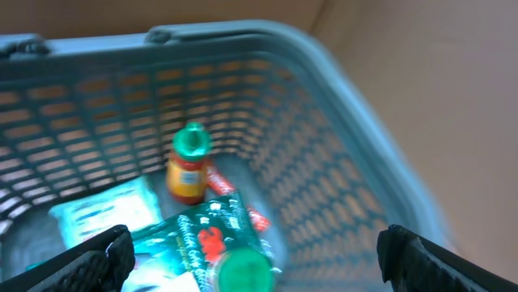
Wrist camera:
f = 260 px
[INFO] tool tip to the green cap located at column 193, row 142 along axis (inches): 9.0
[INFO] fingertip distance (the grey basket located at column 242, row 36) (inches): 9.0
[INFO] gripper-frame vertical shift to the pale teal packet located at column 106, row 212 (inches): down by 6.8
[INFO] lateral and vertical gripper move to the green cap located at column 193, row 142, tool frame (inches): left by 3.3 / down by 2.7
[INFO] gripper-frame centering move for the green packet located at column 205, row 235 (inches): left by 3.1 / down by 8.5
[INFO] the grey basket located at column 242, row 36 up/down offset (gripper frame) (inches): up by 2.2
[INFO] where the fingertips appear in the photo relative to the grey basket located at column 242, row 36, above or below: below
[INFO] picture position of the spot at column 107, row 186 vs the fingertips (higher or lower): higher
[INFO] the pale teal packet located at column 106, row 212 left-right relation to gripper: left
